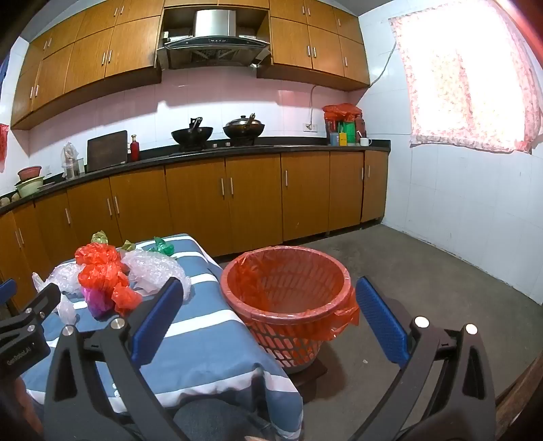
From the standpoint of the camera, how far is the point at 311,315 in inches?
12.33

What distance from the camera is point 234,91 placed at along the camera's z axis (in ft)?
5.20

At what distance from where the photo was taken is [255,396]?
0.727 feet

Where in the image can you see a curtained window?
[467, 78]

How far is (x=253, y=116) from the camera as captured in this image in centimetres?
118.6

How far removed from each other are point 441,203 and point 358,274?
96.4cm

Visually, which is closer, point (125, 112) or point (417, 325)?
point (417, 325)

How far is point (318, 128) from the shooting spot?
77.72 inches

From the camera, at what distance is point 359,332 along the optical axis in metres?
0.77

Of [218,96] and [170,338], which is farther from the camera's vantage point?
[218,96]

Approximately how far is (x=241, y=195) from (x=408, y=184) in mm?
1453

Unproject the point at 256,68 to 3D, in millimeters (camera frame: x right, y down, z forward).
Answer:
(-135, -1444, 1574)

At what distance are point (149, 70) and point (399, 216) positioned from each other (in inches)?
96.86

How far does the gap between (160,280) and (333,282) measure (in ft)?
1.25

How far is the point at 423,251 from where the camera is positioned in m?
1.35

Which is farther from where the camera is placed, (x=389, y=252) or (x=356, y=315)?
(x=389, y=252)

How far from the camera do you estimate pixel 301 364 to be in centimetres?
40.6

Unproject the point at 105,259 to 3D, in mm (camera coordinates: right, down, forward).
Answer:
(-380, 88, 363)
